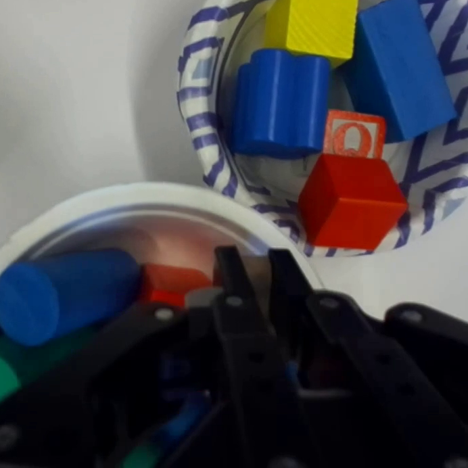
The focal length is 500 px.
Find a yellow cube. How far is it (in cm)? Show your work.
Pixel: (313, 24)
Edges: (265, 14), (355, 30)
Size in pixels = sqrt((355 - 265)^2 + (30 - 14)^2) = 91 px
True size ≈ 4.1 cm
Depth = focal length * true size / size in pixels = 500 * 4.1 / 91 = 22.5 cm
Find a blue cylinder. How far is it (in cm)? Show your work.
Pixel: (84, 288)
Edges: (58, 253), (74, 330)
Size in pixels = sqrt((74 - 58)^2 + (330 - 253)^2) = 79 px
True size ≈ 2.7 cm
Depth = focal length * true size / size in pixels = 500 * 2.7 / 79 = 17.1 cm
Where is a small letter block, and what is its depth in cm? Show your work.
Pixel: (353, 135)
Edges: (325, 131), (384, 138)
Size in pixels = sqrt((384 - 325)^2 + (138 - 131)^2) = 59 px
True size ≈ 2.8 cm
Depth = focal length * true size / size in pixels = 500 * 2.8 / 59 = 23.7 cm
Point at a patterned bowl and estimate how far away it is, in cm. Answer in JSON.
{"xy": [199, 109], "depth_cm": 20.6}
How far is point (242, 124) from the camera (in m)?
0.220
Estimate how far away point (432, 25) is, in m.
0.237
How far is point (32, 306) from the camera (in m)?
0.157
